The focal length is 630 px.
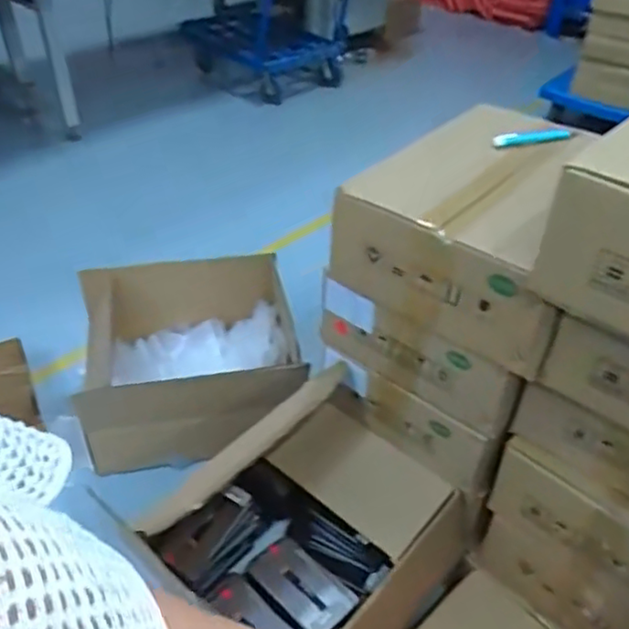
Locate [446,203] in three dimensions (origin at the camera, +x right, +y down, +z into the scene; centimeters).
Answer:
(16.7, -14.1, 79.3)

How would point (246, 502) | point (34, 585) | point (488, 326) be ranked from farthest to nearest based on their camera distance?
1. point (246, 502)
2. point (488, 326)
3. point (34, 585)

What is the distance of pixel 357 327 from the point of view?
0.930m

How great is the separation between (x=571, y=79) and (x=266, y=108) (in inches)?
49.05

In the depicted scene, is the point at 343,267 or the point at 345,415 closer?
the point at 343,267

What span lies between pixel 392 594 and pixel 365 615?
0.176 feet

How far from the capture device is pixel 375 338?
2.999 feet

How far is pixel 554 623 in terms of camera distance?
0.935 m

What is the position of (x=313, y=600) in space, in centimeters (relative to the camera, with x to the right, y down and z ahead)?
(-0.2, 38.6, 84.6)

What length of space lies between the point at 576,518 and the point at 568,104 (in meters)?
1.883

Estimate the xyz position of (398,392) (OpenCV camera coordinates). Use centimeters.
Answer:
(12.9, 12.0, 96.5)

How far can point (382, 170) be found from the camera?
0.838 m

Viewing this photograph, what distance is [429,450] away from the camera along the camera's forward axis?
0.946 m

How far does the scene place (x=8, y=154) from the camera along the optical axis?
2.238m

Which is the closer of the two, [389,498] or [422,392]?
[422,392]

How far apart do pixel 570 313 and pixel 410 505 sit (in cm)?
52.8

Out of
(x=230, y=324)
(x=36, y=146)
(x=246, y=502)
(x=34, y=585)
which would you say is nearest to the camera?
(x=34, y=585)

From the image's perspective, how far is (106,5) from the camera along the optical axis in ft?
8.089

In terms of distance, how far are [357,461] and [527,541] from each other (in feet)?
0.960

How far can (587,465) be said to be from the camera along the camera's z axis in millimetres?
796

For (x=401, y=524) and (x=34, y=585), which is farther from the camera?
(x=401, y=524)

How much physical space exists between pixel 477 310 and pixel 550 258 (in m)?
0.126

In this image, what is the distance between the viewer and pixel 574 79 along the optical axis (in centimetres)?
241.1
